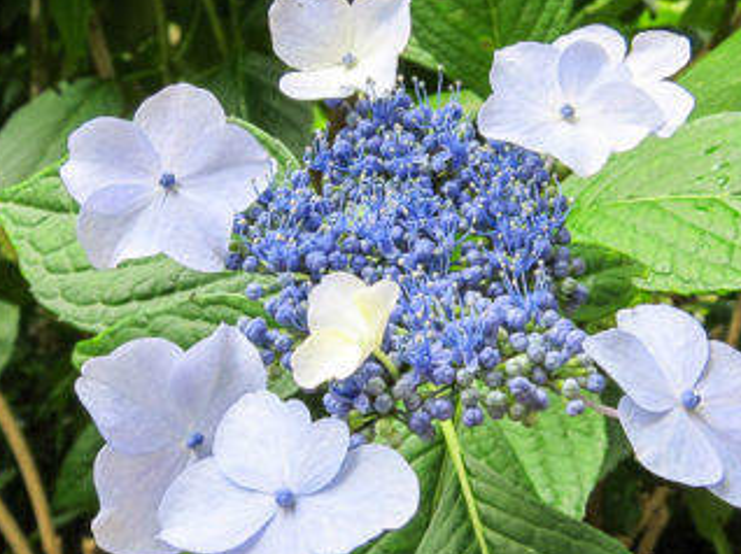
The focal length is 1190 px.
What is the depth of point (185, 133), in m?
0.226
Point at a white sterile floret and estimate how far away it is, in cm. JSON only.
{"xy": [280, 513], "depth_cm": 18.9}
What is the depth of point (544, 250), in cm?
22.4
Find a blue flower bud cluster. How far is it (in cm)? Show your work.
Position in the image: (436, 259)
Edge pixels: (306, 166), (581, 394)
Size in the image = sqrt((581 - 306)**2 + (394 - 166)**2) = 357 px
Physical size ~ 6.7 cm
Distance from the camera = focal length * physical size / size in the image = 1190 * 6.7 / 357 = 22.3 cm
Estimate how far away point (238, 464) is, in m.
0.188
